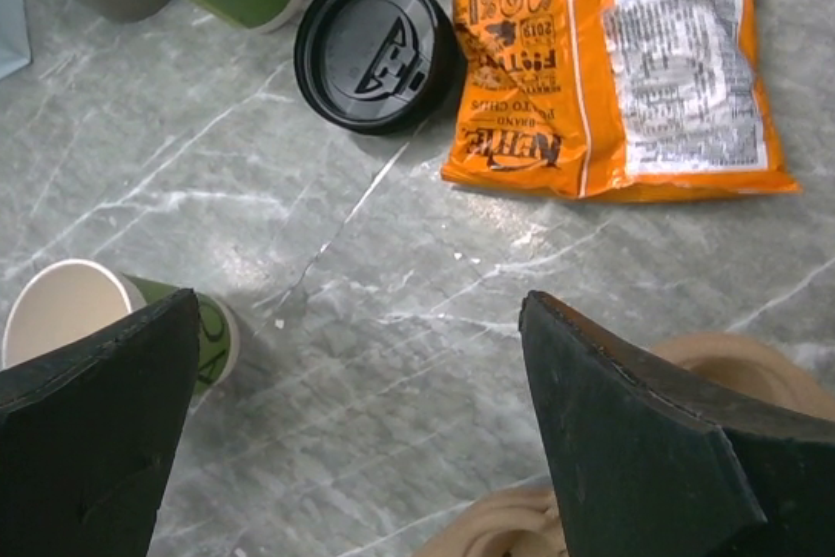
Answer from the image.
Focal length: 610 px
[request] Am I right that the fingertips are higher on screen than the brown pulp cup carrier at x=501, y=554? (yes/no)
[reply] yes
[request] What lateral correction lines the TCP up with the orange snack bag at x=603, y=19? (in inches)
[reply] 4.6 to the right
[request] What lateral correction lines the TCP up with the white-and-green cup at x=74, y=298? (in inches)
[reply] 6.3 to the left
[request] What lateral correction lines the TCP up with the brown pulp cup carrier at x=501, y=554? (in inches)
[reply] 2.5 to the right
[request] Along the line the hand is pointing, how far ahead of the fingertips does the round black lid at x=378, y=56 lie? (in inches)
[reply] 8.7
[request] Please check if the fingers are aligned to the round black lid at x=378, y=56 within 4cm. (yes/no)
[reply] no
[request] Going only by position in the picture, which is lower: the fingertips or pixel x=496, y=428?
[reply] pixel x=496, y=428
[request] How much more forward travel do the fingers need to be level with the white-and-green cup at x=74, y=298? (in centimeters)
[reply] 9.5
